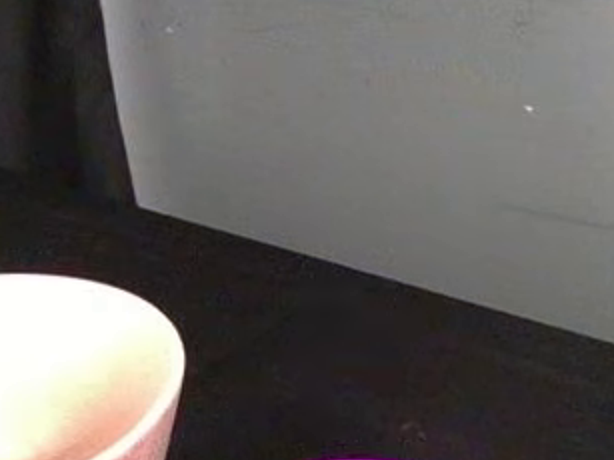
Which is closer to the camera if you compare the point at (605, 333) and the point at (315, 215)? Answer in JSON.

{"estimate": "point at (605, 333)"}

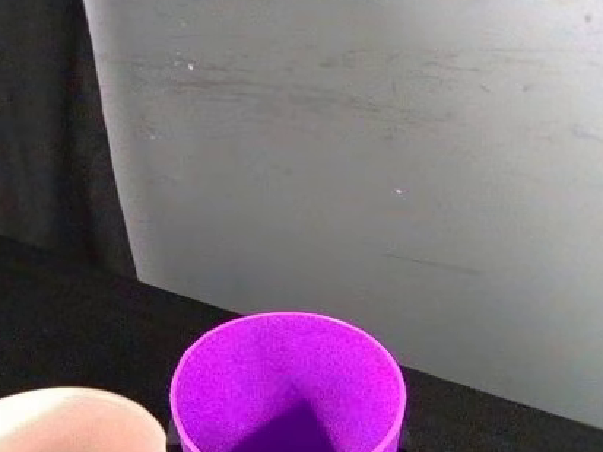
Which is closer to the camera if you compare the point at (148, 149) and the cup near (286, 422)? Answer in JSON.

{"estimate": "cup near (286, 422)"}

